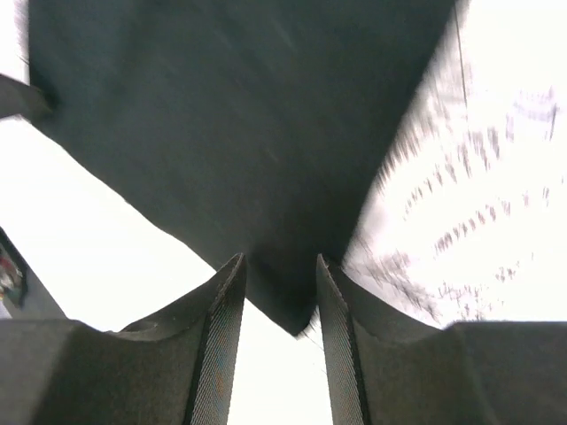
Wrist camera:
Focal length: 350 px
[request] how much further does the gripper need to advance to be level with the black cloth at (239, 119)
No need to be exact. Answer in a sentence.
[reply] The gripper's remaining advance to be level with the black cloth at (239, 119) is 49 mm.
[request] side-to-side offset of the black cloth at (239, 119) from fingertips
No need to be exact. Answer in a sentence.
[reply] The lateral shift required before the jaws line up with the black cloth at (239, 119) is 18 mm left.
